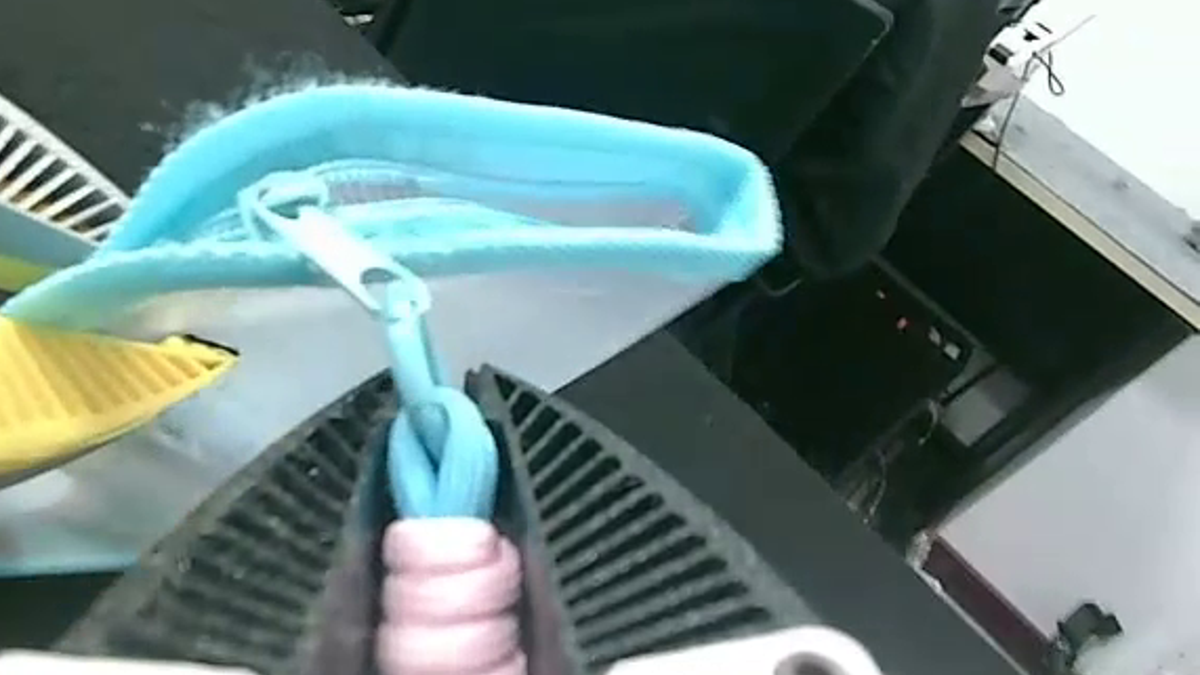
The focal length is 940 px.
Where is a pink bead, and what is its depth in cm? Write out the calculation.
Location: (444, 612)
Endpoints: (379, 628), (518, 628)
Size in the image = 518 − 379 = 139 px
Real size ≈ 1.5 cm
Distance from the camera = focal length × real size / size in the image = 940 × 1.5 / 139 = 10.1 cm
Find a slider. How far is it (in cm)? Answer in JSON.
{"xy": [328, 247], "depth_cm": 14.5}
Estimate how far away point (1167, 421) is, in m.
1.419
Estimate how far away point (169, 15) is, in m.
0.495
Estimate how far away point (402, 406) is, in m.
0.122
